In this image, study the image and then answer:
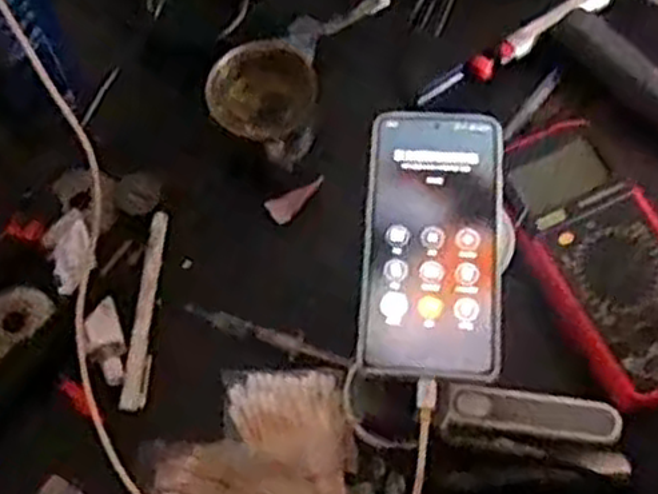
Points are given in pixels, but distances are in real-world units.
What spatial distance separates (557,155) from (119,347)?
0.989 feet

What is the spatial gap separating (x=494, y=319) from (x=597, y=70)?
8.71 inches

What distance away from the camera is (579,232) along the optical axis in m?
0.594

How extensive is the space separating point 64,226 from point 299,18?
20.8 cm

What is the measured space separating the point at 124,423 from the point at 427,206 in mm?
222

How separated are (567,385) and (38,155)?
408mm

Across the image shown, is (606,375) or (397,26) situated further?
(397,26)

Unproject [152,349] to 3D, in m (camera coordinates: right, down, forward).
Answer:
(-0.109, 0.063, 0.590)

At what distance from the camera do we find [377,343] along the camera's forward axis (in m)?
0.521

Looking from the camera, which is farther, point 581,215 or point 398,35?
point 398,35

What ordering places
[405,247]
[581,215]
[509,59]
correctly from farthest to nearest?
[509,59] → [581,215] → [405,247]

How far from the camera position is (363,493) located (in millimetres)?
536

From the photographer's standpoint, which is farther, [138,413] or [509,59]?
[509,59]

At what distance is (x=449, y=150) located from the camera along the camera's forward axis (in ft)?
1.854

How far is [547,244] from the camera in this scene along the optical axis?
0.581 meters

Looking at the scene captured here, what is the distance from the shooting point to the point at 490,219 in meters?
0.554

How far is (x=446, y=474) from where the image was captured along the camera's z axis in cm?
53.9

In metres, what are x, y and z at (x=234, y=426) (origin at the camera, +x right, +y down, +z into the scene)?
(-0.057, 0.107, 0.566)

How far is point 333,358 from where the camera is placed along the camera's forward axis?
1.918ft

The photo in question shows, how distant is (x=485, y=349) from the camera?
20.30 inches

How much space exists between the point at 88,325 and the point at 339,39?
26.1 centimetres

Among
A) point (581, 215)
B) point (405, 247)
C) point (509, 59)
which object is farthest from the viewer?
point (509, 59)

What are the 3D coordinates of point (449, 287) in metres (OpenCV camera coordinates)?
(0.067, 0.023, 0.530)
